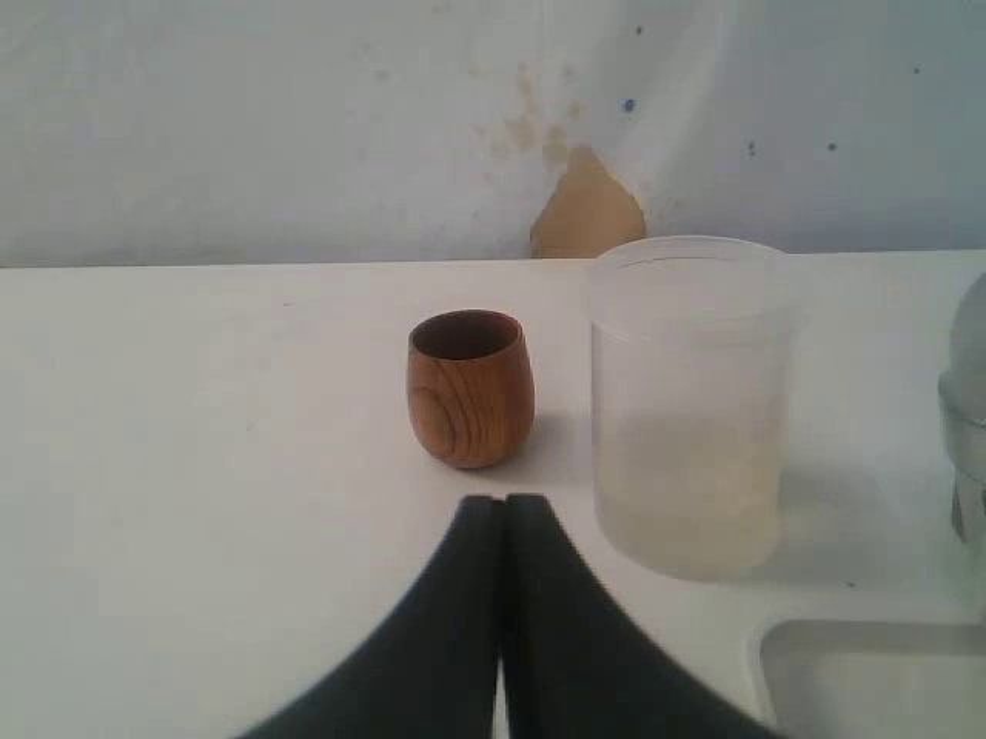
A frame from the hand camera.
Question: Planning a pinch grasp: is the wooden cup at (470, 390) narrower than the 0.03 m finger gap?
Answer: No

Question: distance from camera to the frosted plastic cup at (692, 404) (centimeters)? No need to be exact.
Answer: The depth is 32 cm.

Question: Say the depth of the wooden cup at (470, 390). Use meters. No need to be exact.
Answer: 0.40 m, roughly.

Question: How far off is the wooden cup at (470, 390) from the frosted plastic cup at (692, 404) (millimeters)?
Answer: Somewhere around 126 mm.

